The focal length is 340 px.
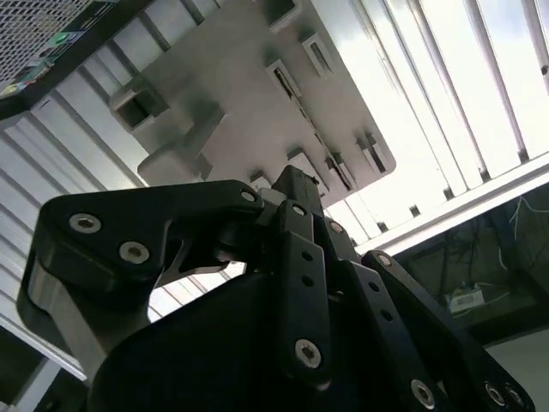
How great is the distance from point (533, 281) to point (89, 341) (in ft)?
5.845

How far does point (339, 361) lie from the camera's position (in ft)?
0.243

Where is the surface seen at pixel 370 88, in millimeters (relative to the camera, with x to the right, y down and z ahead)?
(91, -108, 318)

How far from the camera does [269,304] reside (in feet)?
0.265

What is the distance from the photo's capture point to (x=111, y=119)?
1.104 ft

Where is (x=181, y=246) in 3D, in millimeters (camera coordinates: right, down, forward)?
(-27, 13, 101)

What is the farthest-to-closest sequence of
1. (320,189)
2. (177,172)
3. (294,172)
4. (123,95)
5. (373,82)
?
(320,189) → (373,82) → (123,95) → (177,172) → (294,172)

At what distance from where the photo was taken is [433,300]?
0.111 m

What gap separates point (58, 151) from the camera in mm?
354

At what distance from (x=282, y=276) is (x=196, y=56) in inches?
10.77

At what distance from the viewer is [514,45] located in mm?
297

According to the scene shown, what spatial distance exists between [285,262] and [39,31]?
250 mm

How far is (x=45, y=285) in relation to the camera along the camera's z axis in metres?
0.075

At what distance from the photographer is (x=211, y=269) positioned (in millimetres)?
113

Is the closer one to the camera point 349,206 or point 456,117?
point 456,117

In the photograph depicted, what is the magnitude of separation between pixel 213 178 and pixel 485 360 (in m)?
0.301

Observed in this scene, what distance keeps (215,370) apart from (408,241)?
0.378 meters

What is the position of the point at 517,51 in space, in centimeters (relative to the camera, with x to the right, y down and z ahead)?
(21.8, -13.5, 30.0)

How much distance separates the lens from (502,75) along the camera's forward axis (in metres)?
0.310

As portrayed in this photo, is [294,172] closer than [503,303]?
Yes

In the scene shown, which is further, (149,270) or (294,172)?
(294,172)

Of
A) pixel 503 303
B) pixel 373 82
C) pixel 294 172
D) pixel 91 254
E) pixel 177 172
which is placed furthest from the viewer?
pixel 503 303

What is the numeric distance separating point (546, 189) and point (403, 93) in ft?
4.102
